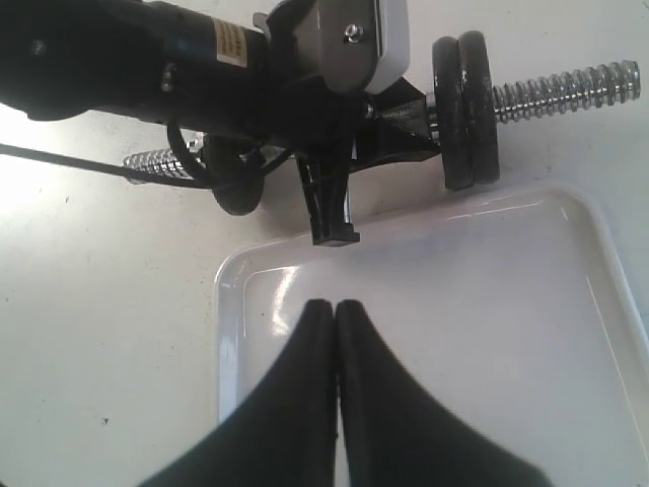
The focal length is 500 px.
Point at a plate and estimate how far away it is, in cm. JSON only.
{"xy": [482, 107], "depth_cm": 27.0}
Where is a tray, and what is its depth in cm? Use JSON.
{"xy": [507, 325], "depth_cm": 30.3}
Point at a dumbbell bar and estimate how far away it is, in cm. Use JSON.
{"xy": [564, 89], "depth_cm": 28.8}
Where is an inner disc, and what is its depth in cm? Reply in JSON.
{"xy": [447, 111], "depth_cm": 27.6}
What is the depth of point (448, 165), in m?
0.287
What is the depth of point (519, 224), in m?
0.327
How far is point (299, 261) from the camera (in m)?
0.373
